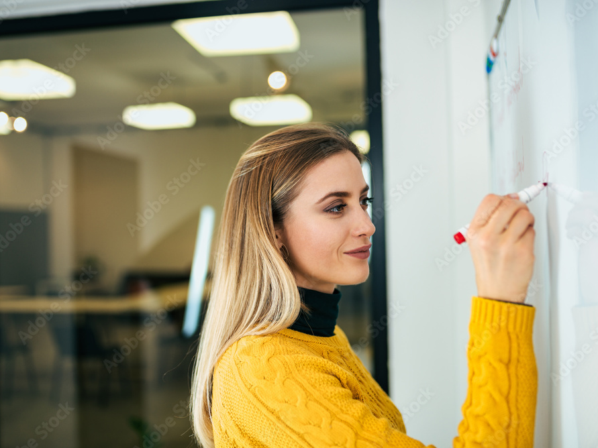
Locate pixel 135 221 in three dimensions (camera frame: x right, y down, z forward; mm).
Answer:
(-1739, -25, 4880)

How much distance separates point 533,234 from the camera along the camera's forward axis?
739mm

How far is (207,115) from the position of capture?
4.18m

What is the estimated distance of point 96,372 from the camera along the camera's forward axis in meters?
3.66

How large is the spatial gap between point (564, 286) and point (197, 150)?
153 inches

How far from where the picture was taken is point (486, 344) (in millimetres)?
727

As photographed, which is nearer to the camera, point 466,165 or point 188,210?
point 466,165

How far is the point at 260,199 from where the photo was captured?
104 cm

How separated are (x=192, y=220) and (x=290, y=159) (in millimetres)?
3366

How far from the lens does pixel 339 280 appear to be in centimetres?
103

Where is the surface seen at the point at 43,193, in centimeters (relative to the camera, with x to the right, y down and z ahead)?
(-156, -19, 282)

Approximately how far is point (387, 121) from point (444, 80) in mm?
261

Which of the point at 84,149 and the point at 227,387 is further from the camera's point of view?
the point at 84,149

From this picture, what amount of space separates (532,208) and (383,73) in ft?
3.30

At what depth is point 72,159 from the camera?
12.3 feet

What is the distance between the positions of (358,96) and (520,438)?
350 centimetres

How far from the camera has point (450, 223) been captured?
1.67 m

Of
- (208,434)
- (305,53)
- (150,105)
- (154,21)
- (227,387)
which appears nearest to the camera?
(227,387)

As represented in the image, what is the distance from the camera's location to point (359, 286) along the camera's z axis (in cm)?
426

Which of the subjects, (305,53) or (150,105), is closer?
(305,53)

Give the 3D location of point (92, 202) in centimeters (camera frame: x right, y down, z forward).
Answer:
(-181, -19, 404)

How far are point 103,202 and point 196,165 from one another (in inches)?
34.8

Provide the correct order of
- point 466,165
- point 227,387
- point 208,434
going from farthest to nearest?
point 466,165, point 208,434, point 227,387
